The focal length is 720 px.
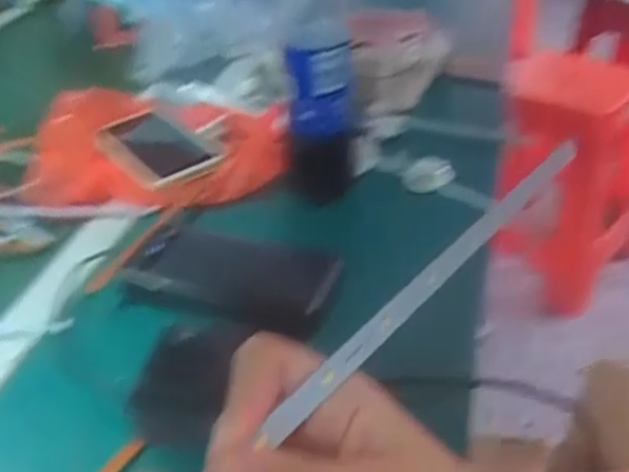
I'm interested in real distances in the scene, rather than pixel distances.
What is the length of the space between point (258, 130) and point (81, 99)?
20.1cm

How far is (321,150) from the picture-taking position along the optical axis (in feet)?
1.96

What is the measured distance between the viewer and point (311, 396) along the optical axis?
0.23 metres

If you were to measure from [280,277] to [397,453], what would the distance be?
280 mm

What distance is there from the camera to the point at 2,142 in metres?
0.73

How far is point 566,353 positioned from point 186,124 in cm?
100.3

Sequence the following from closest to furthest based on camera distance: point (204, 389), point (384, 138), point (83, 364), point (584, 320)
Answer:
point (204, 389)
point (83, 364)
point (384, 138)
point (584, 320)

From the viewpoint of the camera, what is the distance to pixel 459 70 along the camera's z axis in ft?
2.58

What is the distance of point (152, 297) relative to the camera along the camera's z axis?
514 millimetres

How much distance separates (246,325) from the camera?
48.9 centimetres

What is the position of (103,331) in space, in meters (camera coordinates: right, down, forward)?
(-0.147, 0.066, 0.501)

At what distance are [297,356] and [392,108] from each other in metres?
0.50

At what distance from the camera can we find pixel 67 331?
0.50 metres

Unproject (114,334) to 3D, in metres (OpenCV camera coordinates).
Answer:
(-0.139, 0.068, 0.498)

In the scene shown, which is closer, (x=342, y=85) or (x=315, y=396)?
(x=315, y=396)

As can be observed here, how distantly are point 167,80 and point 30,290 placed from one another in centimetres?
34.0

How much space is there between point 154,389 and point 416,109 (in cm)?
41.9

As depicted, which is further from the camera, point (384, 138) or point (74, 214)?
point (384, 138)

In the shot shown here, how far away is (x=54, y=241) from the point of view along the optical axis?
593 mm

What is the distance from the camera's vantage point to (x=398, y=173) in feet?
2.15

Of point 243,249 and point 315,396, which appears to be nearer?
point 315,396

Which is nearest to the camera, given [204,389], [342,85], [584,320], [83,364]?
[204,389]

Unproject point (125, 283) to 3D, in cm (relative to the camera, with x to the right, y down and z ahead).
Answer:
(-13.6, 3.4, 51.6)
